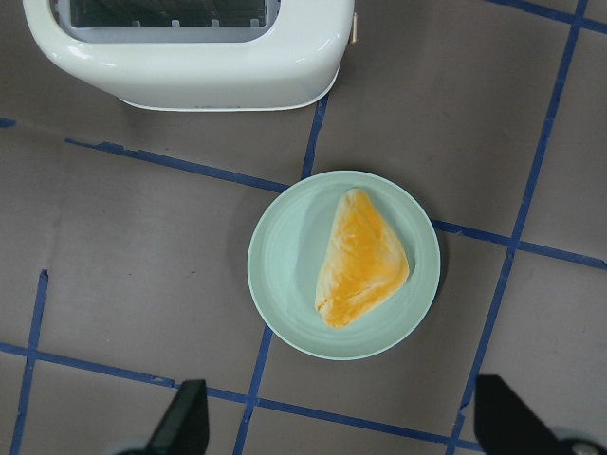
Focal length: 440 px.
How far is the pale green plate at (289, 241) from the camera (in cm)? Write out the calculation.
Physical size ≈ 19.9 cm
Edges: (248, 265), (439, 265)
Size in pixels = 439 - 248 = 191 px
Depth = focal length * physical size / size in pixels = 440 * 19.9 / 191 = 45.8 cm
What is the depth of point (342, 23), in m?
0.293
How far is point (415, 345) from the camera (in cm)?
49.0
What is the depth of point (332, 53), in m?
0.302
